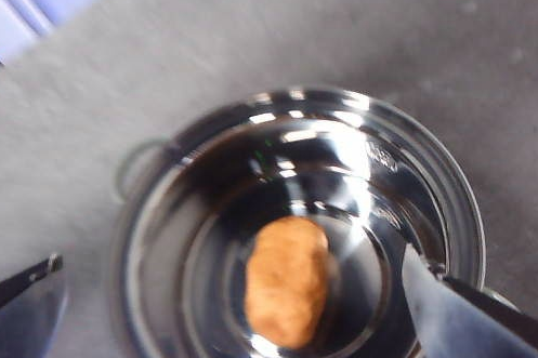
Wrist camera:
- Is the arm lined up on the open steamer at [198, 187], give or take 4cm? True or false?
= false
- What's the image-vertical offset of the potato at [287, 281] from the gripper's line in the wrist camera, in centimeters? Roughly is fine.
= down: 11
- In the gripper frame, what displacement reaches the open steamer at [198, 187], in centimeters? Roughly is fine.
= left: 3, then down: 8, then forward: 24
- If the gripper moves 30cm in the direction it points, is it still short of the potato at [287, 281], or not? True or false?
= false
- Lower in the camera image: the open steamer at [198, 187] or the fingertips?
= the fingertips
